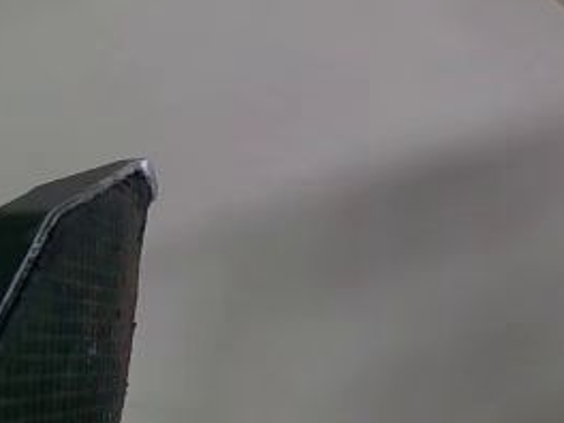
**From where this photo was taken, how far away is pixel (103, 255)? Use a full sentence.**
Pixel (103, 255) appears at a camera distance of 8.9 cm.

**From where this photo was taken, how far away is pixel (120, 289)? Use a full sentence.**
Pixel (120, 289) appears at a camera distance of 9.5 cm.

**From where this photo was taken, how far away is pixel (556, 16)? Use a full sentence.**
Pixel (556, 16) appears at a camera distance of 20.3 cm.

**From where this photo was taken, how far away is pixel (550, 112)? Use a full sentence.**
Pixel (550, 112) appears at a camera distance of 19.1 cm.

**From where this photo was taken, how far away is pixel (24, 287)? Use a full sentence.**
Pixel (24, 287) appears at a camera distance of 7.1 cm.

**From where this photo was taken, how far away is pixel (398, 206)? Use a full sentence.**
Pixel (398, 206) appears at a camera distance of 18.0 cm.

